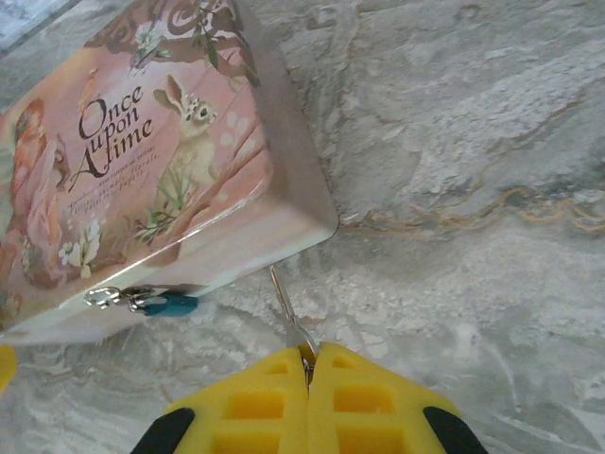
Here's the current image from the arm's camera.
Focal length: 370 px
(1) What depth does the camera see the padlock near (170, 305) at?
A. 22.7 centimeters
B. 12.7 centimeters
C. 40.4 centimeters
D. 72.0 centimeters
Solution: A
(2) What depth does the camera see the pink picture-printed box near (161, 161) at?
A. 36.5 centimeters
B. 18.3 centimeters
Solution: B
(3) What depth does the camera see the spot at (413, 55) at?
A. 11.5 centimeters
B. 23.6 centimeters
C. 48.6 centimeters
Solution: B
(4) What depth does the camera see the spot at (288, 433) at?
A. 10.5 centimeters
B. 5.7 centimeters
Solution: B
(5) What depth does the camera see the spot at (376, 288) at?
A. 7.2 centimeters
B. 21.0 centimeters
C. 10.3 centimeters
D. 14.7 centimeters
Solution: B
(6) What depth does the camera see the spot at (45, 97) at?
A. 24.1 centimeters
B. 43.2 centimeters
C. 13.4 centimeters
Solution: A
